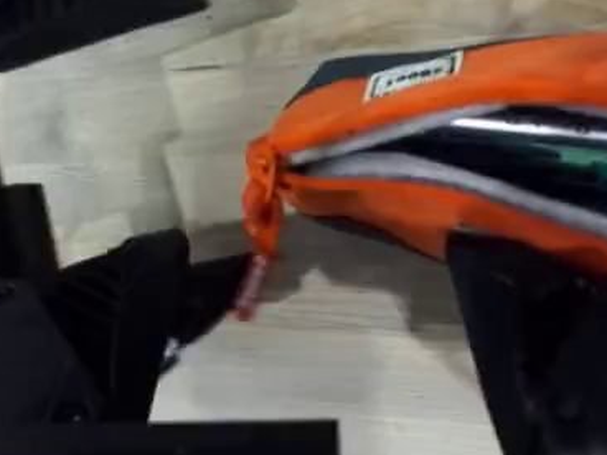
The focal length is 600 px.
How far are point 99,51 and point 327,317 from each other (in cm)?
18.8

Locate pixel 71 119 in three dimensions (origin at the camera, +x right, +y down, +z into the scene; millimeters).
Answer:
(-131, -62, 342)

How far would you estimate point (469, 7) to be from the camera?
0.250m

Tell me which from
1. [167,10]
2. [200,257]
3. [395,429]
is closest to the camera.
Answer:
[167,10]

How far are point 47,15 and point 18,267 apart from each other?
9.9 centimetres

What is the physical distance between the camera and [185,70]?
308mm

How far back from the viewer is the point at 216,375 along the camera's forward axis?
336 mm

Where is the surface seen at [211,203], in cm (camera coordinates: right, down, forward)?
(-4.8, -1.3, 31.7)

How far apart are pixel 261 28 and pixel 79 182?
0.467 ft

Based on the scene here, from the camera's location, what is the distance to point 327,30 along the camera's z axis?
27.6 cm

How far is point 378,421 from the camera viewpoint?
0.303m

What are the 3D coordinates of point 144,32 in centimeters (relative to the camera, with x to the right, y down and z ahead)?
(-8.3, -10.3, 31.3)

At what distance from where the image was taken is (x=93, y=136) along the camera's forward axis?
339 millimetres

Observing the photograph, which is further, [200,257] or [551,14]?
[200,257]

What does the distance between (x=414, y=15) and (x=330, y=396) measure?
0.189 m

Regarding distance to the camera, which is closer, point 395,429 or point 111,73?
point 395,429

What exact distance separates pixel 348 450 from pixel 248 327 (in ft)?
0.266

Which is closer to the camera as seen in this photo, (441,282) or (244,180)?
(441,282)

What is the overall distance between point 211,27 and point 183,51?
0.067ft

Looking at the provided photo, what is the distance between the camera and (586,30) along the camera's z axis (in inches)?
9.25

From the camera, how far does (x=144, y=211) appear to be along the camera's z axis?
334 millimetres

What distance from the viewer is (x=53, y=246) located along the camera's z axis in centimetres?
26.7

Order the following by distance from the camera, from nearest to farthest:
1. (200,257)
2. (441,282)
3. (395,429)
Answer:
(441,282) < (395,429) < (200,257)
